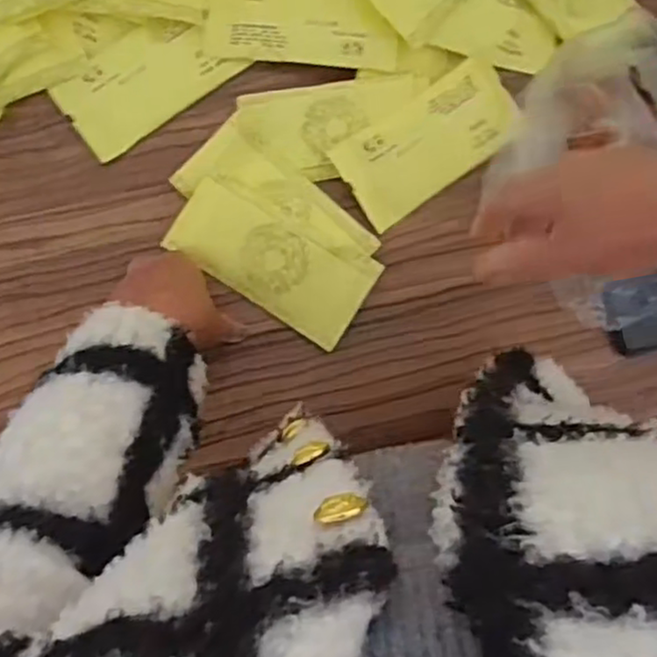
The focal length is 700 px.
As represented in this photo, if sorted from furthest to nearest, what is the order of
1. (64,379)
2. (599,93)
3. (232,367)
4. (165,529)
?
1. (232,367)
2. (599,93)
3. (64,379)
4. (165,529)

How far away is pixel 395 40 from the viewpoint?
23.82 inches

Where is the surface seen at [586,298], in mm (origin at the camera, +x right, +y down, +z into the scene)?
(211, -26, 576)

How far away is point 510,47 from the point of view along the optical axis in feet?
2.11

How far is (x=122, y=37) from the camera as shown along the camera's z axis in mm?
620

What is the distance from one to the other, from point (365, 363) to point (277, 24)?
0.32 meters

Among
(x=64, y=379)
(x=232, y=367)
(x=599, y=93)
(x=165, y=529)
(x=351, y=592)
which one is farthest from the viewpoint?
(x=232, y=367)

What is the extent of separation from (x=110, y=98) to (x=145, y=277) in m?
0.18

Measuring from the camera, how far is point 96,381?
41.5 cm

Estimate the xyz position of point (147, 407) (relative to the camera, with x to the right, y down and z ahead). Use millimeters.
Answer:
(-108, 46, 418)

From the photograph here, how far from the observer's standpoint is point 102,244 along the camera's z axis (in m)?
0.62

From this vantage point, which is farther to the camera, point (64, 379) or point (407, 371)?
point (407, 371)

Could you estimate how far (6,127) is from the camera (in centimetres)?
61.0

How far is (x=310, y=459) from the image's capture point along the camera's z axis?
1.140 feet

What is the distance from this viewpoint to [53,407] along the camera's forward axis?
16.23 inches

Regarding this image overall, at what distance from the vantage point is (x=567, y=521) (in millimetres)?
237

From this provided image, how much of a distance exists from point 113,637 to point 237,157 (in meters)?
0.45

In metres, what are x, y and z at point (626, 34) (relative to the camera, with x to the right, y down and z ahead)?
(0.229, -0.226, 0.524)

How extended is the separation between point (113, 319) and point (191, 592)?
0.24 metres

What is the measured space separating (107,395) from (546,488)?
0.26 metres

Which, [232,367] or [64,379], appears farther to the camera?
[232,367]

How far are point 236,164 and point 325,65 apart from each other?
0.12 m

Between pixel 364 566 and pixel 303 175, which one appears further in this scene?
pixel 303 175
